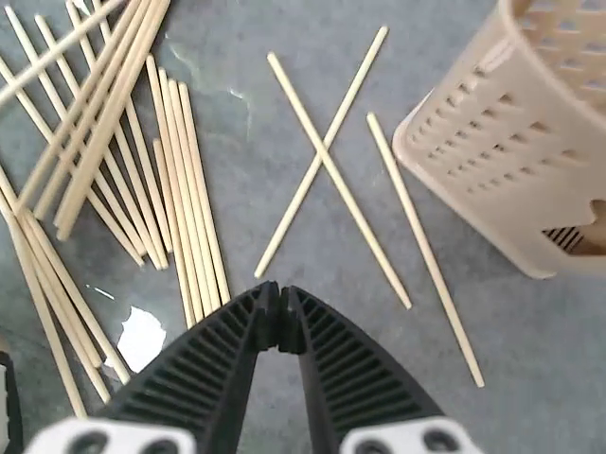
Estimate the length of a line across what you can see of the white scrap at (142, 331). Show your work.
True span ≈ 3.2 cm
Endpoints: (121, 354), (156, 318)
Span in pixels = √((156 − 121)² + (354 − 318)²) = 50 px
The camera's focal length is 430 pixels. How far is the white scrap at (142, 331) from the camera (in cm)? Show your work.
Depth = focal length × true span ÷ span in pixels = 430 × 3.2 ÷ 50 = 27.5 cm
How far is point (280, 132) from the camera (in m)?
0.29
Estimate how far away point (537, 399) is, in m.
0.28
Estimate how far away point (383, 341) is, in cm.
28.4
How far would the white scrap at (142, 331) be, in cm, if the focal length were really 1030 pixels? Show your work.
Depth = focal length × true span ÷ span in pixels = 1030 × 3.2 ÷ 50 = 65.9 cm
